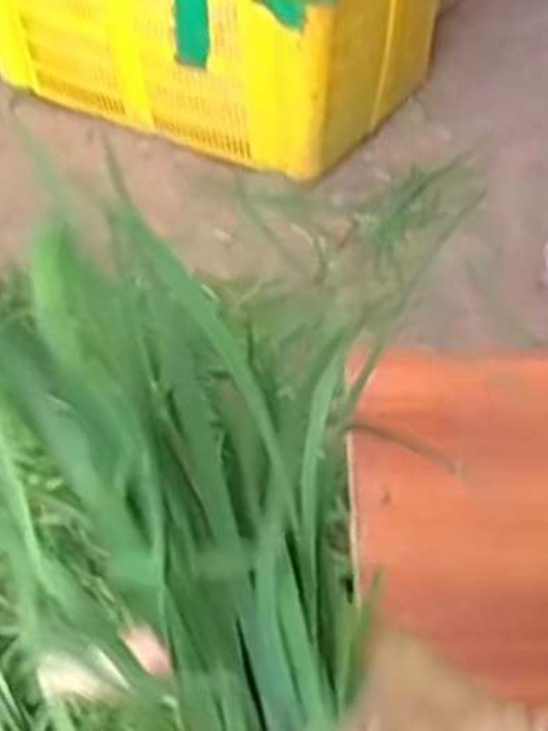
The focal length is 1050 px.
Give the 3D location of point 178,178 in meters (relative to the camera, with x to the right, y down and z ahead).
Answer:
(-0.141, -0.278, 1.626)

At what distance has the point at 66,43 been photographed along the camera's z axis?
1.753 metres

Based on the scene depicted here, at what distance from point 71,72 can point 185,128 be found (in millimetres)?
231

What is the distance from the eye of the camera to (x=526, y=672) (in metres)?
0.594

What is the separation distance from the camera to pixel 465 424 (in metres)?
0.749

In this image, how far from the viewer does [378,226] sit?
5.023ft

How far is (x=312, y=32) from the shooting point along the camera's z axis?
57.69 inches

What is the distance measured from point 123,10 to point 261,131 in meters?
0.275

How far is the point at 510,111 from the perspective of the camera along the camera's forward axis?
1912 millimetres

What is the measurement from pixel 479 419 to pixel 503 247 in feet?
2.803

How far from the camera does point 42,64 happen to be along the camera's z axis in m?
1.811

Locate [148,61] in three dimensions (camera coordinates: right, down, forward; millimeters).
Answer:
(-189, -460, 1672)

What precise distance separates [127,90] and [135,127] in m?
0.063

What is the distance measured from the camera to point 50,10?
1.733 m

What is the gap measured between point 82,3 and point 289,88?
384 millimetres

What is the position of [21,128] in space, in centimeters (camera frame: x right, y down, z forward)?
(-42.8, -39.8, 186.3)

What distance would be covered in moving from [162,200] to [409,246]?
375 mm

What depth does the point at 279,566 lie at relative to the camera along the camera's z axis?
26.4cm
